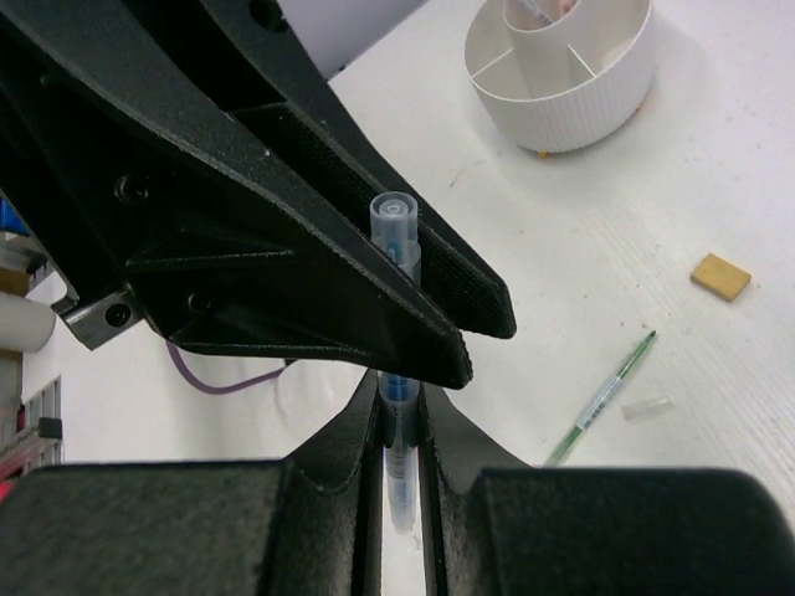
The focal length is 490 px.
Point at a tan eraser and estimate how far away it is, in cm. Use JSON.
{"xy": [716, 273], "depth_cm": 35.2}
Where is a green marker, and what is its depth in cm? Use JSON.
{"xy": [614, 384], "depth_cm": 36.7}
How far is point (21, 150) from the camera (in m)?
0.10
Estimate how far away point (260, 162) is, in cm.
8.4
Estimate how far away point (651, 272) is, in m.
0.38
